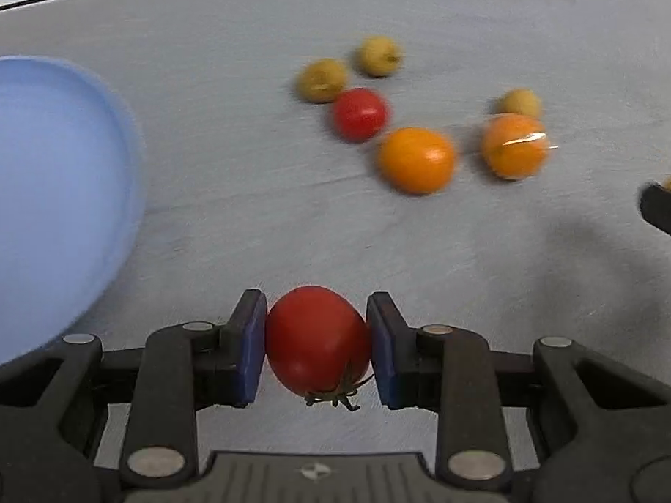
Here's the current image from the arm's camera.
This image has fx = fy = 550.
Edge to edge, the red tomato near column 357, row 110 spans 0.03 meters.
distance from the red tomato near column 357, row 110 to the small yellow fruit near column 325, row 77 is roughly 0.03 meters
